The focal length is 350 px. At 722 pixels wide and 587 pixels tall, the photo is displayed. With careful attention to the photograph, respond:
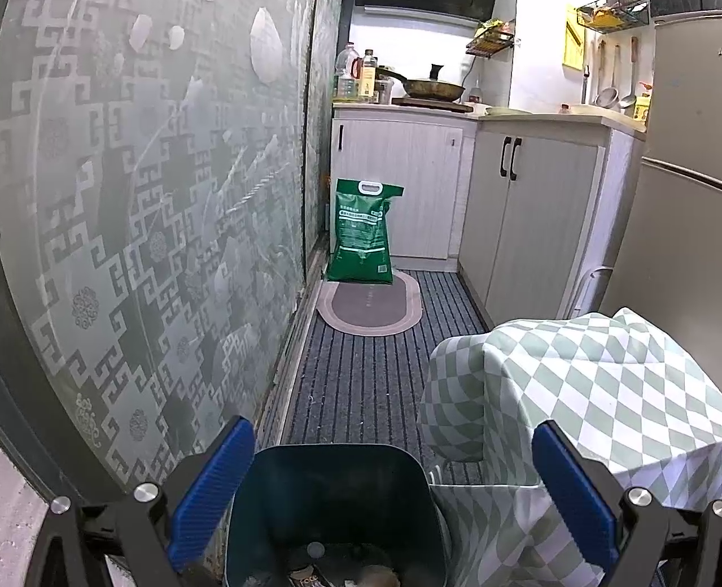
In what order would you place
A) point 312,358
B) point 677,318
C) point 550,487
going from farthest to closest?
point 312,358, point 677,318, point 550,487

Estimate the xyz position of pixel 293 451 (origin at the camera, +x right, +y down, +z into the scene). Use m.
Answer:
(-0.086, 0.192, 0.389)

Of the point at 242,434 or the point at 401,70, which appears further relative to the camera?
the point at 401,70

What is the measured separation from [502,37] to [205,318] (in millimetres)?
1560

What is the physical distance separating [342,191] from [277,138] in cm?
75.1

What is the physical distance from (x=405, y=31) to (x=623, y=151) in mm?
1509

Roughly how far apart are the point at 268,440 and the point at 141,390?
1.358 ft

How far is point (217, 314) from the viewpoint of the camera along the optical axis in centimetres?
43.3

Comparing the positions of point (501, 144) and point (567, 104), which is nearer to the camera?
point (501, 144)

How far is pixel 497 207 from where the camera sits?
106.8 centimetres

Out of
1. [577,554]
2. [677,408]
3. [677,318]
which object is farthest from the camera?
[677,318]

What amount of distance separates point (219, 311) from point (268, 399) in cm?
29.4

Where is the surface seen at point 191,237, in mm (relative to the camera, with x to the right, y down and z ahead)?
(-189, -65, 349)

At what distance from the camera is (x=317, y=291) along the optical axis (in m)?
1.256

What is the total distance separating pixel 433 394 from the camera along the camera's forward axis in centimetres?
42.1

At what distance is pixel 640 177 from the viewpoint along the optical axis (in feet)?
1.496

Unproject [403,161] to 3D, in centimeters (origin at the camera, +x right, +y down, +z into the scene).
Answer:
(16.9, -54.8, 135.9)

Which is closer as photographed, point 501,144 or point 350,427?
point 350,427

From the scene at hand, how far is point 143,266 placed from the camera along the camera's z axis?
10.26 inches

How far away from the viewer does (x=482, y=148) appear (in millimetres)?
1220

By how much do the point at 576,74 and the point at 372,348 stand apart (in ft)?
4.861

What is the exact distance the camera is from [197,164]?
1.119 ft

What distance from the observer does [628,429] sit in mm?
208
